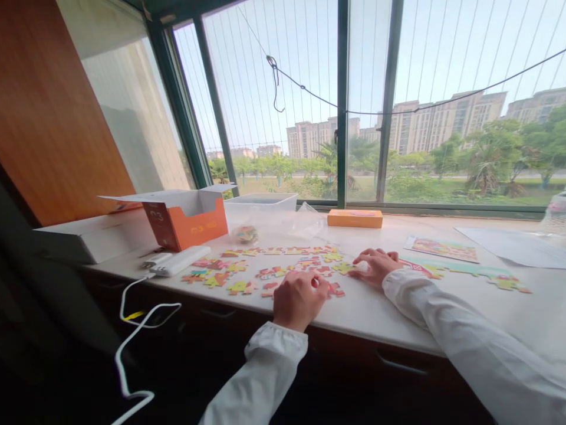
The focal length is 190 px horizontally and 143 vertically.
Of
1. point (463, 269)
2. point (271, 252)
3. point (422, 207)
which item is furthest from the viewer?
point (422, 207)

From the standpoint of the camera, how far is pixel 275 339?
11.21 inches

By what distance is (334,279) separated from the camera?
0.432 metres

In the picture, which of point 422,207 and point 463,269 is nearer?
point 463,269

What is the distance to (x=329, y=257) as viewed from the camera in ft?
1.748

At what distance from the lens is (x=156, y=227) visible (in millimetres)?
691

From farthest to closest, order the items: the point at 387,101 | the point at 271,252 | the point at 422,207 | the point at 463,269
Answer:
1. the point at 422,207
2. the point at 387,101
3. the point at 271,252
4. the point at 463,269

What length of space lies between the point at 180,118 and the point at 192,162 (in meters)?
0.313

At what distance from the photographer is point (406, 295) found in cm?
30.8

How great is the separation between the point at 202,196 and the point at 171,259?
1.099 ft

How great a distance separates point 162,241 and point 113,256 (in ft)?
0.480

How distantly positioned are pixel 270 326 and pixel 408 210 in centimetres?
89.5

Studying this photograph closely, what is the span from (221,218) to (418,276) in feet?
2.264

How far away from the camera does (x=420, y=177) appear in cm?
483.5

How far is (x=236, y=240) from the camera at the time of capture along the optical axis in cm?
72.8

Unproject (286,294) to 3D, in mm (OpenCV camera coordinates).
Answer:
(8, 195, 343)

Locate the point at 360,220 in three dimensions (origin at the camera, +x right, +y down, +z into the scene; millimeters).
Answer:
(321, 45, 733)

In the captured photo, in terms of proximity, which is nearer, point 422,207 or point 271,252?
point 271,252

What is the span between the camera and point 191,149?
1.212 m

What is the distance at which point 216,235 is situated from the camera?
31.07 inches

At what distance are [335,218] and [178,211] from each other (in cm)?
56.6

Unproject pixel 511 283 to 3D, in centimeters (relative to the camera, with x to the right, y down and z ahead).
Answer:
(49.5, 20.6, 34.4)
